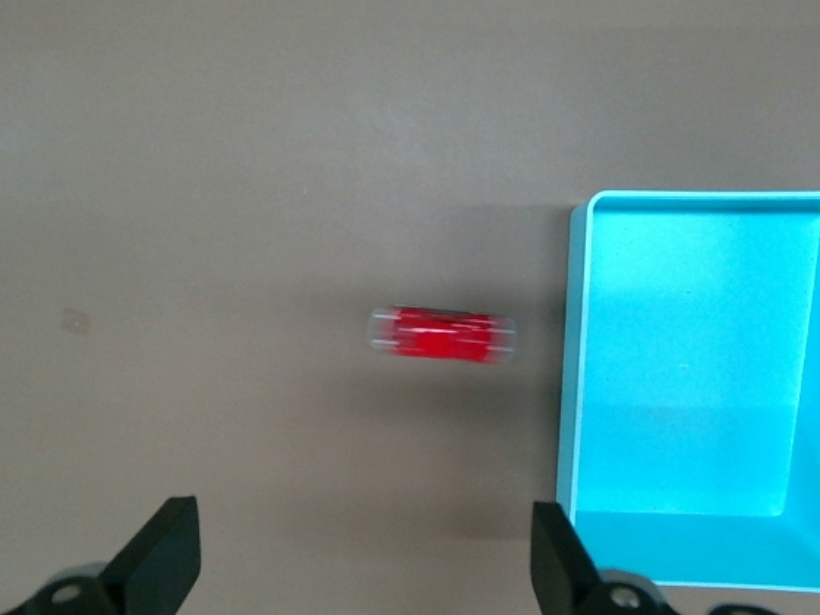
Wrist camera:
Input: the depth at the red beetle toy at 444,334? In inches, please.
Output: Approx. 19.4 in.
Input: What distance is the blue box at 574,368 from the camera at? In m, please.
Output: Approx. 0.473 m.
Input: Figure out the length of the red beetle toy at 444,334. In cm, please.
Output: Approx. 13.5 cm.
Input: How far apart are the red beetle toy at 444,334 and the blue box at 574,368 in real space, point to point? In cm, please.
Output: Approx. 11.3 cm.
